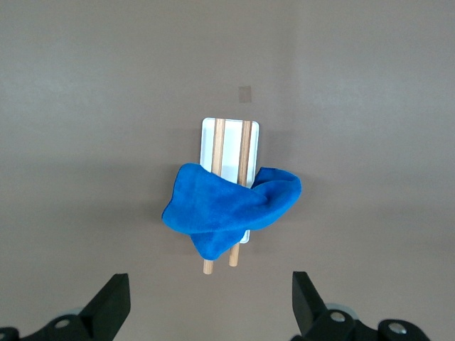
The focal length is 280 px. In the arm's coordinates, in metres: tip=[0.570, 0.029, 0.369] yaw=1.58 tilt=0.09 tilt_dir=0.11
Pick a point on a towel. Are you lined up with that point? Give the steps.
Towel: pixel (227, 206)
Where the gripper would land: (221, 189)
Offset right in the image ~ 0.010 m
Offset up in the image ~ -0.023 m
Image right, in the arm's axes = (cos(yaw), sin(yaw)) = (cos(1.58), sin(1.58)) = (-0.009, 1.000)
Image up, in the arm's axes = (-sin(yaw), cos(yaw)) = (-1.000, -0.009)
Move = offset right * image right + offset up * image up = 0.010 * (-0.009, 1.000) + (-0.023) * (-1.000, -0.009) = (0.023, 0.010) m
Target = tip + move = (0.570, 0.029) + (0.023, 0.010) = (0.593, 0.039) m
Length of the move = sqrt(0.023**2 + 0.010**2) = 0.025 m
Lined up (within 0.02 m)? 0.025 >= 0.02, so no
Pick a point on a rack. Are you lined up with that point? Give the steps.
Rack: pixel (229, 138)
Where the gripper would land: (221, 189)
Offset right in the image ~ 0.014 m
Offset up in the image ~ 0.068 m
Image right, in the arm's axes = (cos(yaw), sin(yaw)) = (cos(1.58), sin(1.58)) = (-0.009, 1.000)
Image up, in the arm's axes = (-sin(yaw), cos(yaw)) = (-1.000, -0.009)
Move = offset right * image right + offset up * image up = 0.014 * (-0.009, 1.000) + 0.068 * (-1.000, -0.009) = (-0.068, 0.013) m
Target = tip + move = (0.570, 0.029) + (-0.068, 0.013) = (0.502, 0.042) m
Length of the move = sqrt((-0.068)**2 + 0.013**2) = 0.069 m
Lined up (within 0.02 m)? 0.069 >= 0.02, so no
